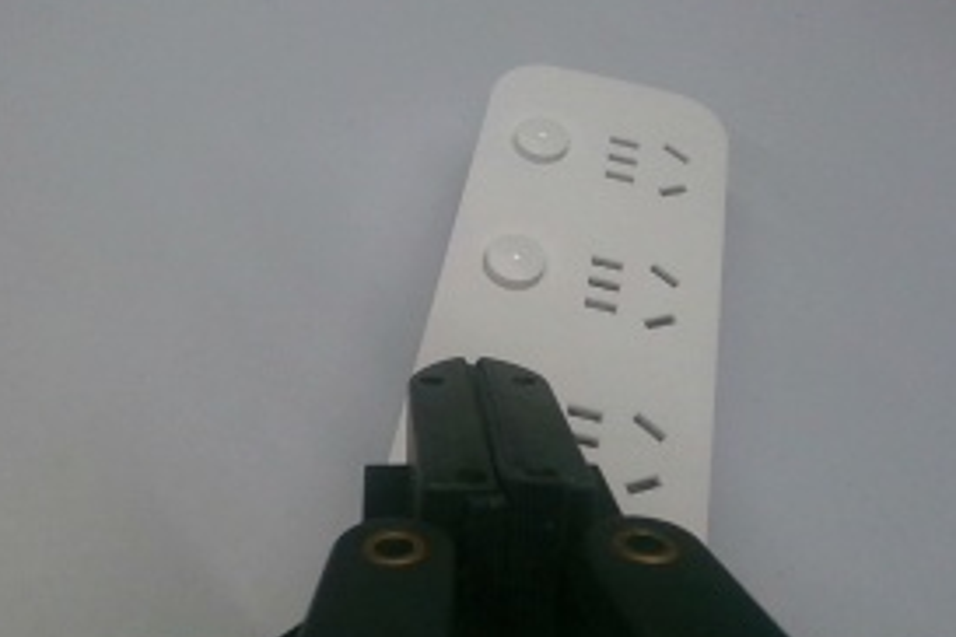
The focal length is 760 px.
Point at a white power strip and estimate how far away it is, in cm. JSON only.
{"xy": [576, 295], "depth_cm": 17.5}
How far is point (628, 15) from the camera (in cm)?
27.1
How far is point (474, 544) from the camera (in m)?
0.077
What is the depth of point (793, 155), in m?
0.242
